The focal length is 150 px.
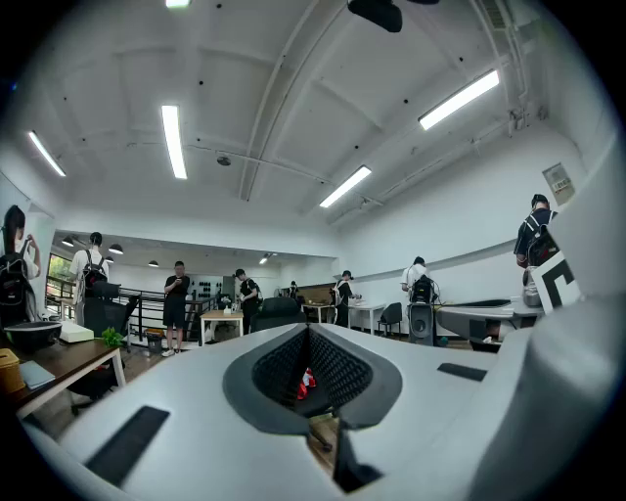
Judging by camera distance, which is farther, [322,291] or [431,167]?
[322,291]

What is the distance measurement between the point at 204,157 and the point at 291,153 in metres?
1.713

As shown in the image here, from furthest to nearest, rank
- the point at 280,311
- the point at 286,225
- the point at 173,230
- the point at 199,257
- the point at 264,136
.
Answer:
the point at 199,257, the point at 286,225, the point at 173,230, the point at 264,136, the point at 280,311

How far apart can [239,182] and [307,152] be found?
1.737 meters

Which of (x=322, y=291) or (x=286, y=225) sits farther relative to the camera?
(x=322, y=291)

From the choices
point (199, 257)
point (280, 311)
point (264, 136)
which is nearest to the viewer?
point (280, 311)

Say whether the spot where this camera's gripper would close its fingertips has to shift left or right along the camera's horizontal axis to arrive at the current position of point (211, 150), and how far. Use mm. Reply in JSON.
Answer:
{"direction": "left", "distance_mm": 1369}

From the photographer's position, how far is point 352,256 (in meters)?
4.115

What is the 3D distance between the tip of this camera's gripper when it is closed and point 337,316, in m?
3.458

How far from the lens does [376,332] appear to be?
3.201 m

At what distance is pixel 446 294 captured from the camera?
2082 millimetres

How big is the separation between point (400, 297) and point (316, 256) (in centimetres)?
245.5

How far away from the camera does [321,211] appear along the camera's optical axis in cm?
424.4

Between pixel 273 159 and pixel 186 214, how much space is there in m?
2.248

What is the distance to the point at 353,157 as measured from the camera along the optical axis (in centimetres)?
237.3

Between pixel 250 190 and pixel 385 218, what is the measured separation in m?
3.226

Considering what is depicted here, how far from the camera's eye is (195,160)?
222.0 centimetres

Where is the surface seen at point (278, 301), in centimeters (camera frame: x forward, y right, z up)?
(132.1, -30.8, -48.1)

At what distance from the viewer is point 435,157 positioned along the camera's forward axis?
1890 millimetres

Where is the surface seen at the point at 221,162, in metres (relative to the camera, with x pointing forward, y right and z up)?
(1.643, -1.209, 1.184)

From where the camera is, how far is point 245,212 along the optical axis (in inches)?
131.78

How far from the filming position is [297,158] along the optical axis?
2460 millimetres

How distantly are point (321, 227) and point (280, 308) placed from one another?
339.6 cm

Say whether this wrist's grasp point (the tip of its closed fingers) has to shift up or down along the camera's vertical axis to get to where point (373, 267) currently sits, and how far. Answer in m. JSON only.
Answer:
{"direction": "down", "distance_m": 0.376}

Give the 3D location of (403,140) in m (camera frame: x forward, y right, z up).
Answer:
(1.866, 1.521, 1.820)

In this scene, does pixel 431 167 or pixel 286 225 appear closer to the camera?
pixel 431 167

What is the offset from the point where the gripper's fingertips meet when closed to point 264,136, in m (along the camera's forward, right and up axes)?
(1.846, -0.751, 1.876)
